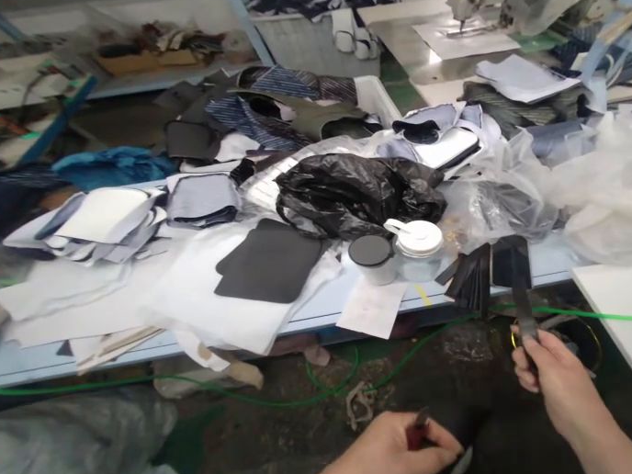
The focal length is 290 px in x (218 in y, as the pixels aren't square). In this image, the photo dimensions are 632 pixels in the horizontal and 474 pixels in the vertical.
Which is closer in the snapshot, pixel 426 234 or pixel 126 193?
pixel 426 234

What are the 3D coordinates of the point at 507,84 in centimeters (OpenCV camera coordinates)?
(37.9, -40.9, 47.4)

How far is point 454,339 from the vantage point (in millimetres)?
1122

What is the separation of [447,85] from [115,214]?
103.6 cm

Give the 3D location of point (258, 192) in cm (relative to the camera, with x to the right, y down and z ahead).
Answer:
(-12.4, -14.1, 71.9)

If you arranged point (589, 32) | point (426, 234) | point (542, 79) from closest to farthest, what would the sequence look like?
point (426, 234), point (542, 79), point (589, 32)

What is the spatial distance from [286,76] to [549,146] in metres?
0.96

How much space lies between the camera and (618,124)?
0.54 m

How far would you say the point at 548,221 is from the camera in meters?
0.49

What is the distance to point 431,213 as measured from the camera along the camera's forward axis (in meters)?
0.48

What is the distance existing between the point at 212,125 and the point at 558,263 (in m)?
1.12

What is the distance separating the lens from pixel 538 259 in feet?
1.71

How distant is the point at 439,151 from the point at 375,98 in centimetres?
71.7

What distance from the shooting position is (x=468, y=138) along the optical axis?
19.36 inches

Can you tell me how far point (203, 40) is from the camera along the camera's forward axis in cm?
276.9

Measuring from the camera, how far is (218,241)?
29.75 inches

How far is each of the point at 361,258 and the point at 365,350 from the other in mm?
969

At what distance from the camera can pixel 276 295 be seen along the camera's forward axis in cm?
64.1

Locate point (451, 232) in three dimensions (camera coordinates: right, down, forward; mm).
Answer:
(292, -12, 588)

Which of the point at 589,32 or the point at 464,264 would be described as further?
the point at 589,32

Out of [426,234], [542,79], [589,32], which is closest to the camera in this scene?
[426,234]

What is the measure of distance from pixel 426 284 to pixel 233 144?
2.663ft
